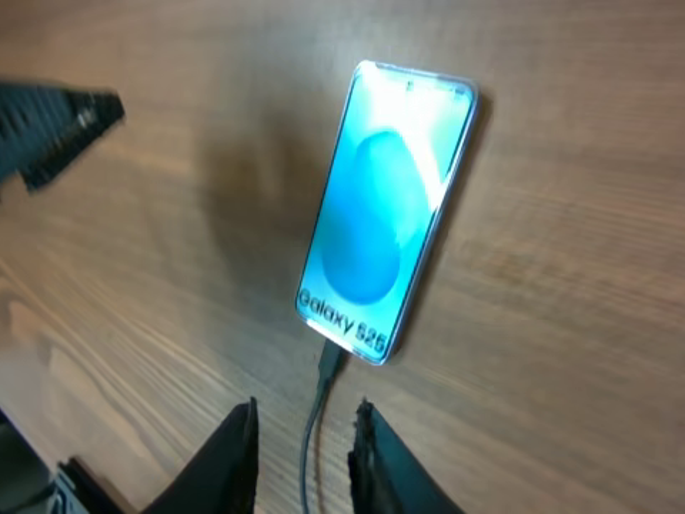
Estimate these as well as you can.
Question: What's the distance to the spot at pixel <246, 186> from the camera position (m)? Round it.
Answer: 0.30 meters

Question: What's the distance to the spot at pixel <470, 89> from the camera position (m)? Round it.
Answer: 0.21 meters

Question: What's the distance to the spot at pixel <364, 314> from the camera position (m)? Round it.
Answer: 0.25 meters

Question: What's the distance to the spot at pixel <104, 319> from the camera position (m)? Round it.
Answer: 0.43 meters

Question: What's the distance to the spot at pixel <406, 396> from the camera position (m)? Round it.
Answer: 0.25 meters

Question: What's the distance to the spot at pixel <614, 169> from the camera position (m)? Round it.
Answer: 0.19 meters

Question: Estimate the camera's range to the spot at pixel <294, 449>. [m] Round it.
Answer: 0.30 meters

